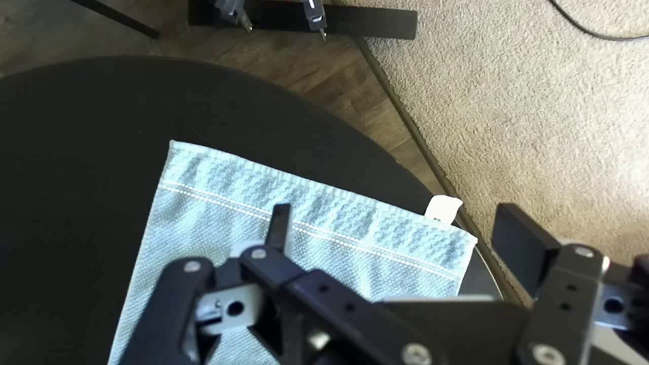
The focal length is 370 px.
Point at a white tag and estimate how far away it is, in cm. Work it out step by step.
Pixel: (442, 209)
Endpoints: (429, 202), (456, 214)
Size in pixels = √((456 − 429)² + (214 − 202)²) = 30 px
True size ≈ 3.8 cm
Depth = focal length × true size / size in pixels = 370 × 3.8 / 30 = 46.9 cm
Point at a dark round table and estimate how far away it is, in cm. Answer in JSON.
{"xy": [102, 151], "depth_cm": 46.5}
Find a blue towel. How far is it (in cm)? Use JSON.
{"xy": [203, 217], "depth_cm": 47.2}
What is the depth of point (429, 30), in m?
1.13
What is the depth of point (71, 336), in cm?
51.2
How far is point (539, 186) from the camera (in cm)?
117.9
